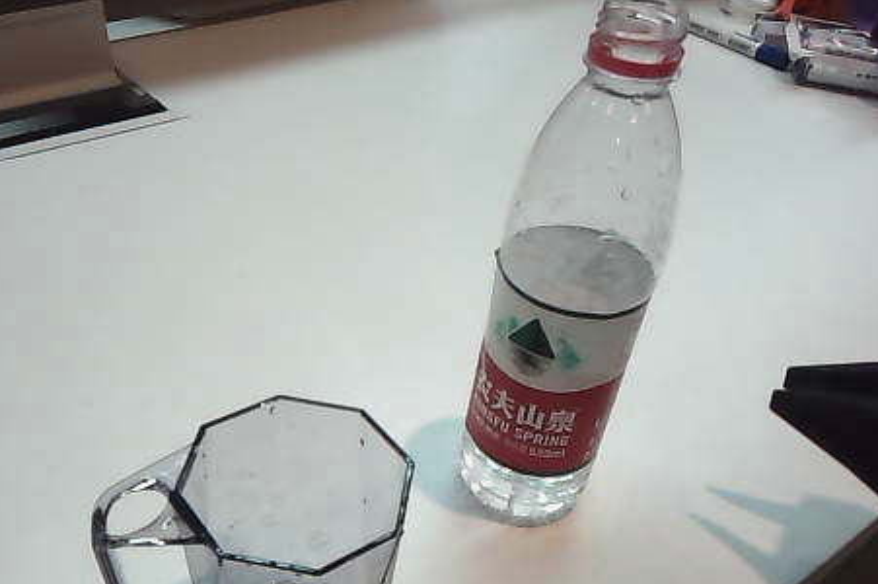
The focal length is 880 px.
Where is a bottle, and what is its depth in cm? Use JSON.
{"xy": [588, 224], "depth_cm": 32.0}
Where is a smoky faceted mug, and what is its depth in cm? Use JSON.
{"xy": [287, 495], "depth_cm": 33.7}
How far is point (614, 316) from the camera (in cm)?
34.3
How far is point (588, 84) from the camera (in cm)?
30.8
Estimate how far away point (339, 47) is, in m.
0.818
